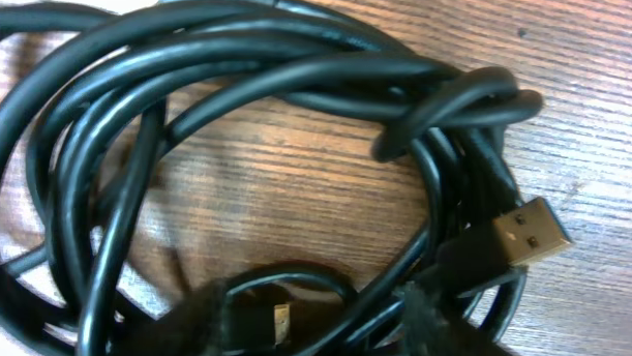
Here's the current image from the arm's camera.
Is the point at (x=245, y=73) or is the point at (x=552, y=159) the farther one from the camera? The point at (x=552, y=159)
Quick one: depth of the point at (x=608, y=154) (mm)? Approximately 107 mm
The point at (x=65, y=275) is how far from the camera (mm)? Approximately 96 mm
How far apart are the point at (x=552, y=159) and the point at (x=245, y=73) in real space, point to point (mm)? Approximately 100 mm
